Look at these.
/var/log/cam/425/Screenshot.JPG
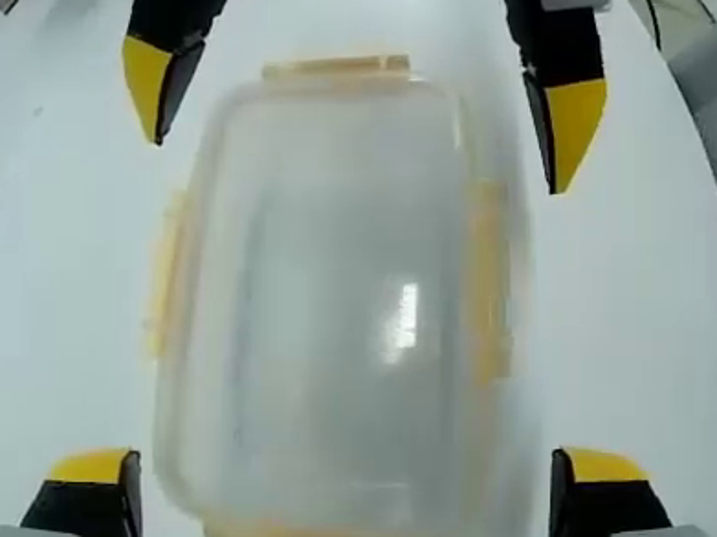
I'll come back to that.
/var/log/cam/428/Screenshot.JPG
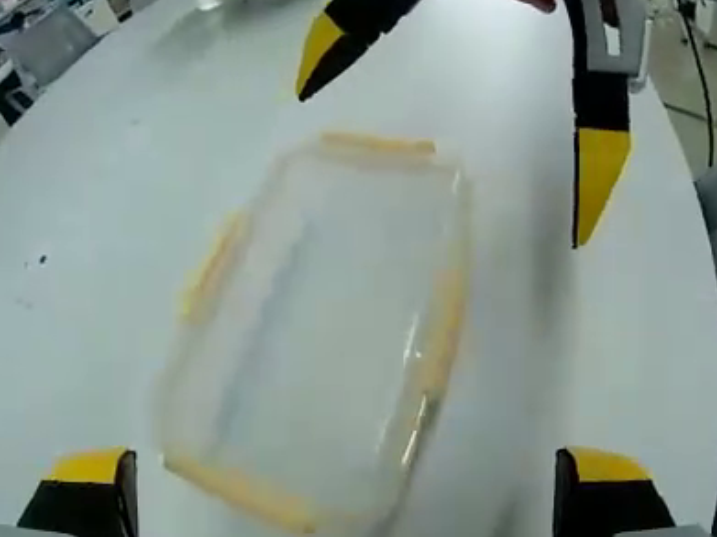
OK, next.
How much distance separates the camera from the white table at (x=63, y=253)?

30.6 centimetres

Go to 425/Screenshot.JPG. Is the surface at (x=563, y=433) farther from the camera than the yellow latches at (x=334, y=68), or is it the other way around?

the yellow latches at (x=334, y=68)

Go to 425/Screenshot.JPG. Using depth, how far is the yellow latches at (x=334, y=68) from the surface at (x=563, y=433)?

25.6 centimetres

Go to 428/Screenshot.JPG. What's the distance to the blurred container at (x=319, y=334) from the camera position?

22.4 centimetres

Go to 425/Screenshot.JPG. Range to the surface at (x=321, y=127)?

22.3 centimetres

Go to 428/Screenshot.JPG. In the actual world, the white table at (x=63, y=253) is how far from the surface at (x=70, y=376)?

14.2 centimetres

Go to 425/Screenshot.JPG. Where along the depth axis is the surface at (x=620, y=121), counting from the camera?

20.2 centimetres

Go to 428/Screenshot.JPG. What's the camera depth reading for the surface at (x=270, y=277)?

25.1 centimetres

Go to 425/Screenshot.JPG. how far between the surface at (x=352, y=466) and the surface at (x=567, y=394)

10.9 centimetres

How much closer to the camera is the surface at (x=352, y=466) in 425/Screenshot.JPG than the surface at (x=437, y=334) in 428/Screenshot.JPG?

4.6 centimetres

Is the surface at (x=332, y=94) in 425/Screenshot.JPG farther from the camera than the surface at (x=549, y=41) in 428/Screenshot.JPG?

no

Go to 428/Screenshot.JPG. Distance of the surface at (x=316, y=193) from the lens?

28.3 centimetres

